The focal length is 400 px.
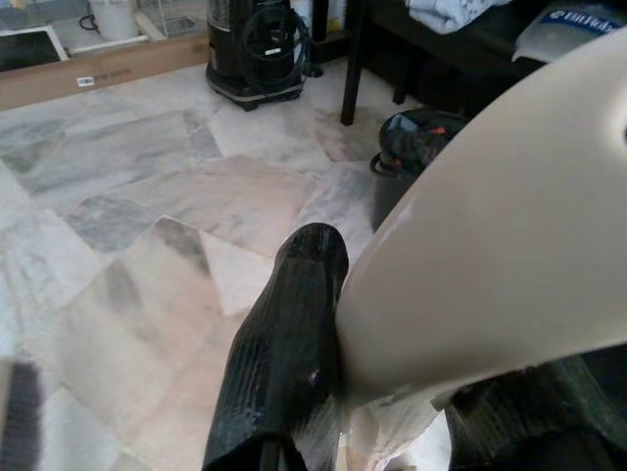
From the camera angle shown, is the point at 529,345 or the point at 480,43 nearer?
the point at 529,345

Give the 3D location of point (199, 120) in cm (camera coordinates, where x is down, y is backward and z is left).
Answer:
(-35.6, -128.3, 37.1)

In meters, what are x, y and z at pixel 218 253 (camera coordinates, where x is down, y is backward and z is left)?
(0.055, -0.938, 0.224)

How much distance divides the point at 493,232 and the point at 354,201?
102.9 centimetres

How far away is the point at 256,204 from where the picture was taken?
3.438 feet

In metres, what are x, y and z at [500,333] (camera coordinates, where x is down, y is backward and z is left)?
(0.017, -0.065, -0.031)

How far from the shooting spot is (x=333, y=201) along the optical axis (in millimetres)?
1078

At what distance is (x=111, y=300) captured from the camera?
843 mm

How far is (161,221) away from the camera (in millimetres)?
991

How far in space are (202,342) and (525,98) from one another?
0.82 metres

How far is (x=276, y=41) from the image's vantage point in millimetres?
1188

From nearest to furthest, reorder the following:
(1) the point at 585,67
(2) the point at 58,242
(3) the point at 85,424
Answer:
(1) the point at 585,67, (3) the point at 85,424, (2) the point at 58,242

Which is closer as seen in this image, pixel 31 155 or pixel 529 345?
pixel 529 345

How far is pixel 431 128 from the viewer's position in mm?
867

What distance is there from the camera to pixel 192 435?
68.9 cm

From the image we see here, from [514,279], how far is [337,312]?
29 mm

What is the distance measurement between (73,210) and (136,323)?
384 millimetres

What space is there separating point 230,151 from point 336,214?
391mm

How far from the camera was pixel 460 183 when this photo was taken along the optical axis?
0.07 metres

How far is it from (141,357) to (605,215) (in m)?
0.85

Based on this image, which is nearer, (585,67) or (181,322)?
(585,67)

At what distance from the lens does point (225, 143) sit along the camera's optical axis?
1212mm

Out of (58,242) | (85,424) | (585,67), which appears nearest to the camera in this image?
(585,67)
